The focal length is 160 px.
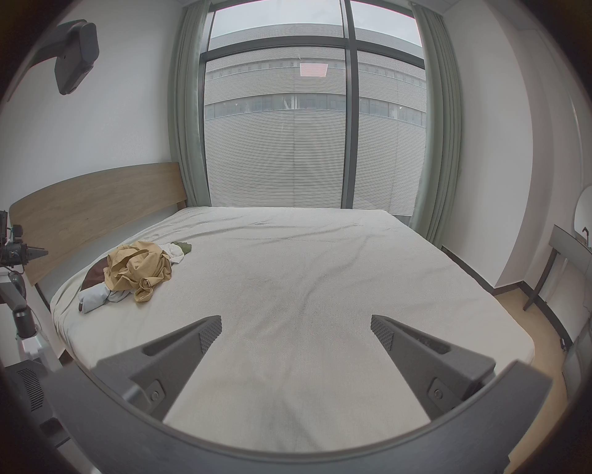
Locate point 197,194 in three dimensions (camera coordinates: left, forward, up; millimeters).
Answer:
(956, 1387, 420)

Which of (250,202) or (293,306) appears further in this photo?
(250,202)

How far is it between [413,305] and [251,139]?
163.9cm

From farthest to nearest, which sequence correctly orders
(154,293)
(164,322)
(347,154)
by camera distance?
1. (347,154)
2. (154,293)
3. (164,322)

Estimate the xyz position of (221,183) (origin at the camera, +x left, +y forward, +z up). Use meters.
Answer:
(0.743, 1.473, 0.536)

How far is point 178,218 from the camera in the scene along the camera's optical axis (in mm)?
1118

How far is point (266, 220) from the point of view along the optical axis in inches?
41.38

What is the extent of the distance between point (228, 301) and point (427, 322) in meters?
0.564

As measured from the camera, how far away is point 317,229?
0.913 m

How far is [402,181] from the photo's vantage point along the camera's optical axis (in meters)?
1.294

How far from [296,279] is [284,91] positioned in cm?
158.2

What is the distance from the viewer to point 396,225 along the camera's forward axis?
1009 mm

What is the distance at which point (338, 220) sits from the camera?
1058 mm

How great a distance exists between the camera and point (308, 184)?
1463 mm

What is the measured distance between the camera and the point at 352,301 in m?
0.422

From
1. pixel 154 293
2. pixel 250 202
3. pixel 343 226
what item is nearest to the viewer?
pixel 154 293

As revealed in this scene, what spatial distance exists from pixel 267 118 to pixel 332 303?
5.069 feet

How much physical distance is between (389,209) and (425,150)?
0.662m

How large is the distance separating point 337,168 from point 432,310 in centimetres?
135.2

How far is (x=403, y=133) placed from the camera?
1116mm

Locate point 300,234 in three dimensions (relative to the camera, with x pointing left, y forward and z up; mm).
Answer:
(-27, 850, 15)

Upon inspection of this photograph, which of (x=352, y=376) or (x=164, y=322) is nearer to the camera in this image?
(x=352, y=376)

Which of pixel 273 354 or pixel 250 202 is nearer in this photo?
pixel 273 354
